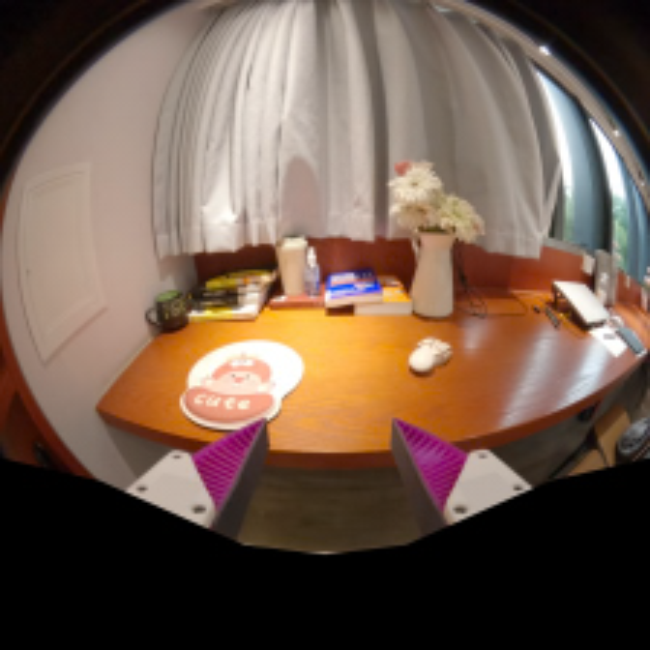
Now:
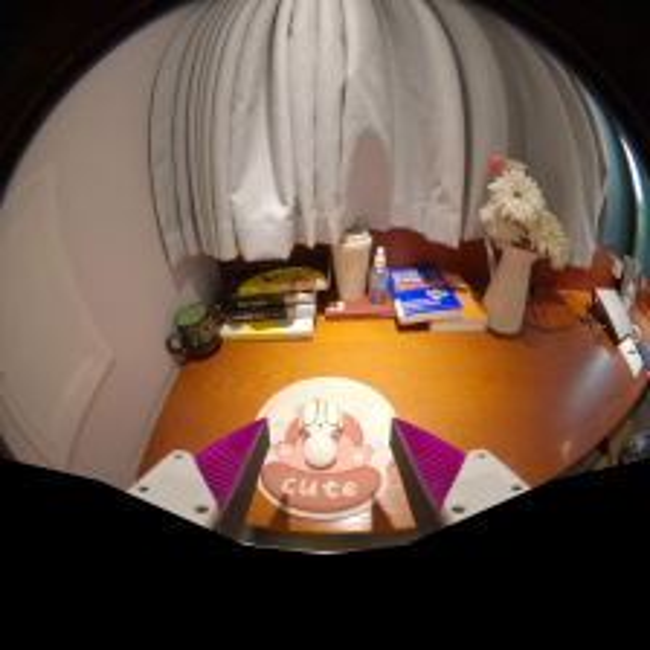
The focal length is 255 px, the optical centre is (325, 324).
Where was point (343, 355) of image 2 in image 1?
[275, 328]
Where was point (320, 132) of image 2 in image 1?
[262, 162]
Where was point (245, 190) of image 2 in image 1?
[211, 203]
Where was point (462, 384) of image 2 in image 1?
[373, 348]
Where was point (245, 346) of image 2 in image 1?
[204, 325]
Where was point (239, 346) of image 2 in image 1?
[200, 324]
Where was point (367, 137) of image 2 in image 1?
[295, 163]
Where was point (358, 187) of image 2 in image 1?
[292, 201]
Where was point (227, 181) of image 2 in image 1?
[200, 197]
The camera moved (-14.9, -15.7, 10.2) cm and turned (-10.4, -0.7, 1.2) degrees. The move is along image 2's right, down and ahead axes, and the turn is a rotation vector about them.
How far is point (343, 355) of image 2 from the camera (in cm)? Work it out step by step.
Same point in image 1: (275, 328)
Lens distortion: small
With the camera's turn undone = (275, 328) rotated by (10.4, 0.7, -1.2) degrees = (277, 282)
Disparity in y = 282 − 355 = -73 px
Pixels from centre = 282 − 324 = -42 px
Depth = (focal length × move down − pixels from centre × move ahead) / disparity = (255 × (-15.7) − (-42) × 10.2) / (-73) = (-4003.5 − (-428.4)) / (-73) = -3575.1 / (-73) = 49.0 cm
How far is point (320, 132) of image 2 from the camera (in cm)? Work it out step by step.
Same point in image 1: (262, 162)
Lens distortion: too large to triangulate
Depth by eye ≈ 33.5 cm
